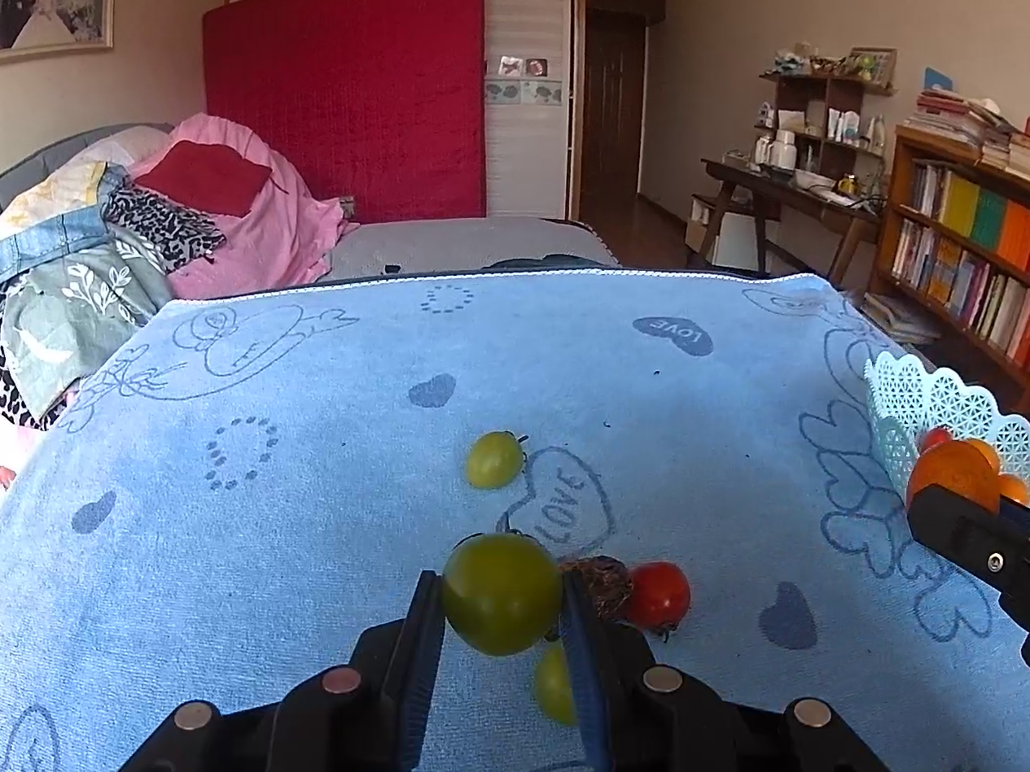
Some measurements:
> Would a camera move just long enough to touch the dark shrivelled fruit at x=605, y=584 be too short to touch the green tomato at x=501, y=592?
No.
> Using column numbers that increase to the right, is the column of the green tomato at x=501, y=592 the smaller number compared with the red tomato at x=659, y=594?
Yes.
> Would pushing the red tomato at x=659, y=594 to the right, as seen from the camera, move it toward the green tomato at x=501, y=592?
No.
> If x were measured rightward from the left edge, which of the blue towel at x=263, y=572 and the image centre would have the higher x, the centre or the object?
The centre.
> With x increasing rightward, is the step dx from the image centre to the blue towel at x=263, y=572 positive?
No.
